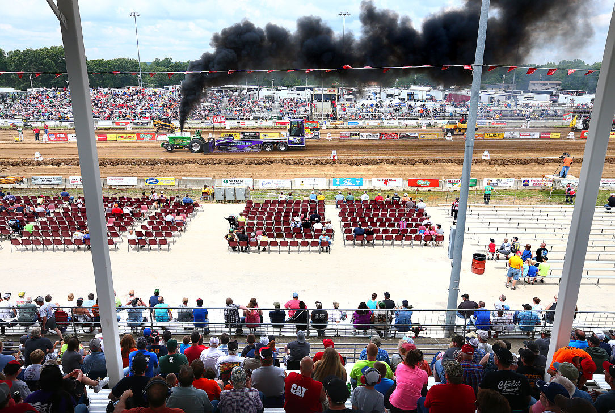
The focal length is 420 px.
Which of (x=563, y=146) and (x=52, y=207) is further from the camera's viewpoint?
(x=563, y=146)

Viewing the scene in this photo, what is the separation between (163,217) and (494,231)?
560 inches

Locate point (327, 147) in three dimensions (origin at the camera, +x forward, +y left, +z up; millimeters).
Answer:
(38406, -1777, 5382)

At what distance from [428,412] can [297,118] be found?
53760 mm

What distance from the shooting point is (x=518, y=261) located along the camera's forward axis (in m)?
12.5

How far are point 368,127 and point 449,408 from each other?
4996 centimetres

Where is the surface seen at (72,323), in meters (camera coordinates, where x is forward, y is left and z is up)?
(8.69, 4.82, -2.41)

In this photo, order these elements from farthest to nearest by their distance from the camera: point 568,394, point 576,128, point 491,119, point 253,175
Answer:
point 491,119 → point 576,128 → point 253,175 → point 568,394

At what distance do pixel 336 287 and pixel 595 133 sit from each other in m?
8.85

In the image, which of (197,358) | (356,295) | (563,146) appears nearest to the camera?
(197,358)

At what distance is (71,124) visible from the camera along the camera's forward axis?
5450 centimetres

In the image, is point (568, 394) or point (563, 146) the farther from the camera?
point (563, 146)

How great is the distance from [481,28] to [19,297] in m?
12.1

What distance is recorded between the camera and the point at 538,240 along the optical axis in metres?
16.9

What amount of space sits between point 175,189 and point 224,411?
74.6 feet

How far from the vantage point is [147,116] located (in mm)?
63562

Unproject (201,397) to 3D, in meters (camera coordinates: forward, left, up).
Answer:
(4.14, 1.04, -1.88)

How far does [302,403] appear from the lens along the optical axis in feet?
13.9

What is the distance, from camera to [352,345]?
8516 millimetres

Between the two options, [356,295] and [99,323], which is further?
[356,295]

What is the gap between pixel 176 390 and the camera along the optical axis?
13.6 feet

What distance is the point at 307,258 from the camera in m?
15.0

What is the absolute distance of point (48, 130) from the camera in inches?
1887
